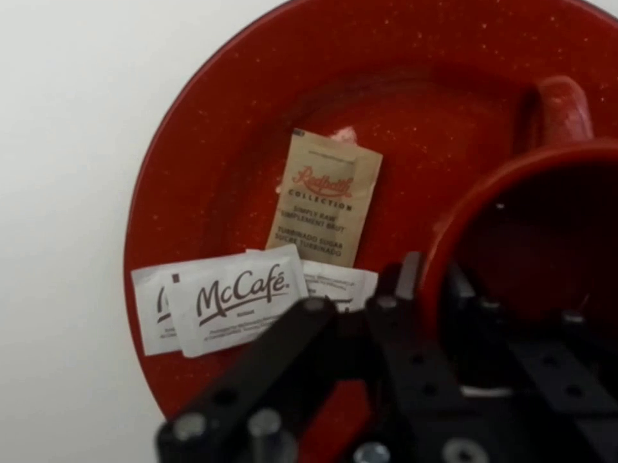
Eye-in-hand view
Q1. From where this photo was taken, how far away is pixel 17,41?
A1. 24.5 centimetres

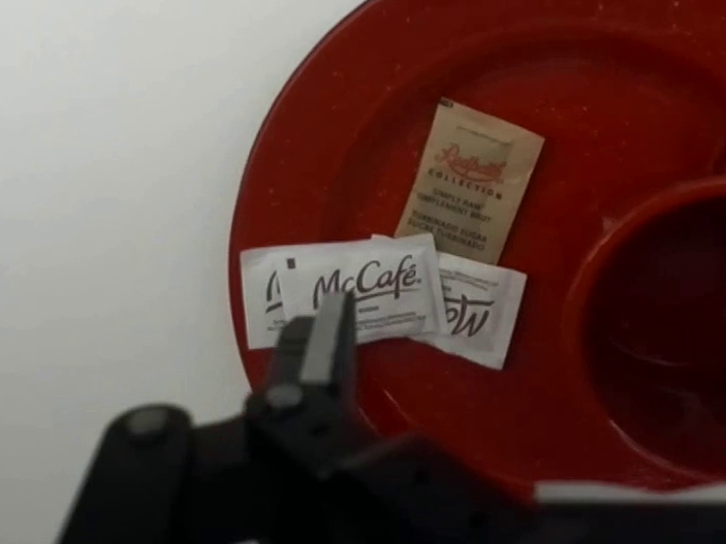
Q2. From where this photo was taken, how far away is the white packets @ 374,284?
A2. 30.8 centimetres

